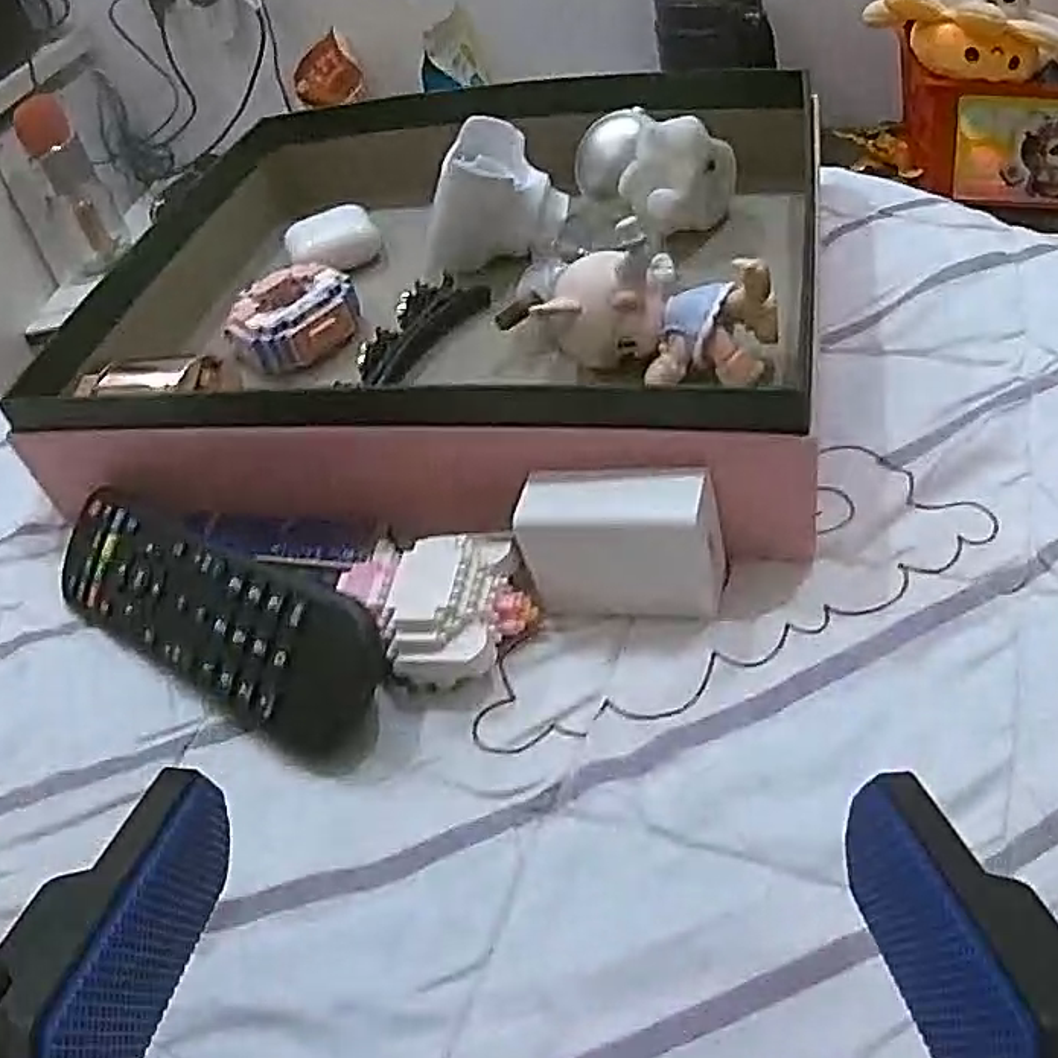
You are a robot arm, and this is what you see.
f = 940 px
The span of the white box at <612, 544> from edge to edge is 5.2 centimetres.
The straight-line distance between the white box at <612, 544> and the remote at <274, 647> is 9.5 centimetres.
